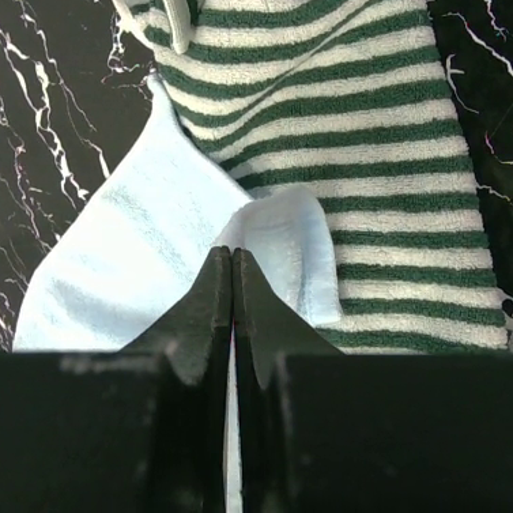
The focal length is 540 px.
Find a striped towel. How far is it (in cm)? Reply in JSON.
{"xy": [276, 6], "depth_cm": 21.0}
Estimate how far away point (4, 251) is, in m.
0.50
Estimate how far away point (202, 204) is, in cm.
30.7
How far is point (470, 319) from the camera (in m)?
0.22
